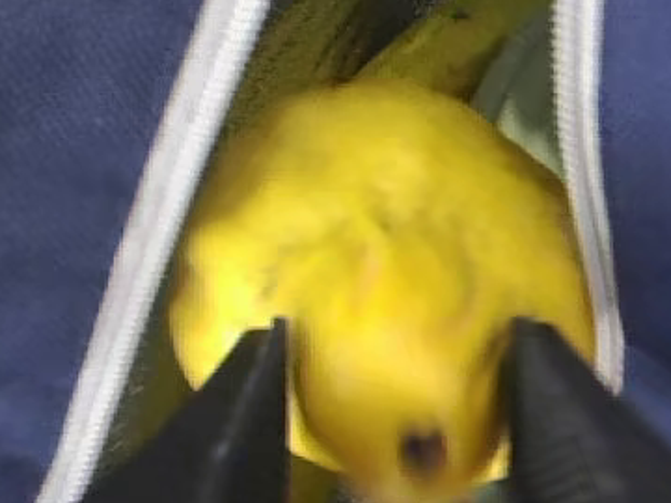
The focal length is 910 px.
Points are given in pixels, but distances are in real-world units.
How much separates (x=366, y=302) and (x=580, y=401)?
0.03 meters

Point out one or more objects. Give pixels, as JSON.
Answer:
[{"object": "banana", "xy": [457, 38]}, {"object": "pear", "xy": [369, 248]}]

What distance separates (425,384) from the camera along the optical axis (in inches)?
4.50

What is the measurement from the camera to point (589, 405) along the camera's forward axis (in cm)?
9.4

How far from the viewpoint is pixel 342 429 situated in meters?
0.12

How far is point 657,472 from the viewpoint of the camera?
82 mm

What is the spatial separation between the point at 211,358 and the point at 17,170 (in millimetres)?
51

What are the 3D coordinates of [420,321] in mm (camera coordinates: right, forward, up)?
(11, 117, -9)

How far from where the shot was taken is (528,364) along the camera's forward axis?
10.9cm

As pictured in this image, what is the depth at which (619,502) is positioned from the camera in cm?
7.9

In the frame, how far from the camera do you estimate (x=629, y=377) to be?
0.456 feet

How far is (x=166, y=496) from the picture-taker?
8.2 cm

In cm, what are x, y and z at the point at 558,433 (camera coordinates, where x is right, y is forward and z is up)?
(2.4, 9.8, -1.9)
